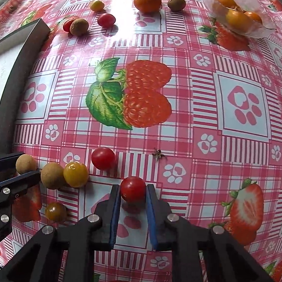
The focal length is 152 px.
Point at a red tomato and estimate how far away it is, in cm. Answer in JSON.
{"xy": [133, 189], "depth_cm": 10.9}
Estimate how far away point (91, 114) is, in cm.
14.1
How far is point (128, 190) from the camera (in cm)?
11.0
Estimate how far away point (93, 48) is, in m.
0.15
